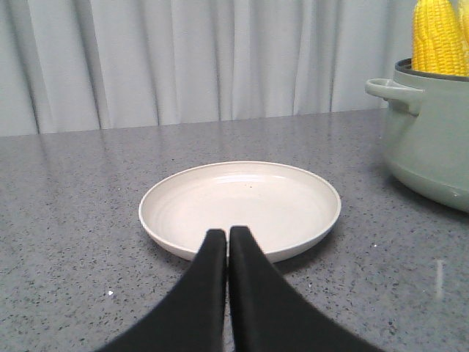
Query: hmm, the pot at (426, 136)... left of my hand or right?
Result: Right
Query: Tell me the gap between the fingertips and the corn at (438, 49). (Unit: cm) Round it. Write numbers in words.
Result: Thirty-seven centimetres
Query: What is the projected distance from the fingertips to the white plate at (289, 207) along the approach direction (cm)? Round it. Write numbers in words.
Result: Twenty-four centimetres
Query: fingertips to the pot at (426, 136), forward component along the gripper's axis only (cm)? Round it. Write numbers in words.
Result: Twenty-three centimetres
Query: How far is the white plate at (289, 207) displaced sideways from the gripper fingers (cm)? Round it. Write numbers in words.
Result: Seven centimetres to the right
